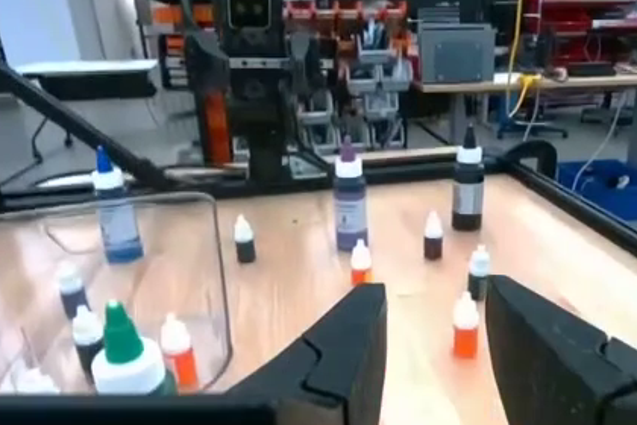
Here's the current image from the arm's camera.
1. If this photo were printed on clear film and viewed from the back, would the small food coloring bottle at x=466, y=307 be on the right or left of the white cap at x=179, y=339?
left
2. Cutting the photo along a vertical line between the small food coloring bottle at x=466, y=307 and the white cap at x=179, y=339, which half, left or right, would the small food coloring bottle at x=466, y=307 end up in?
right
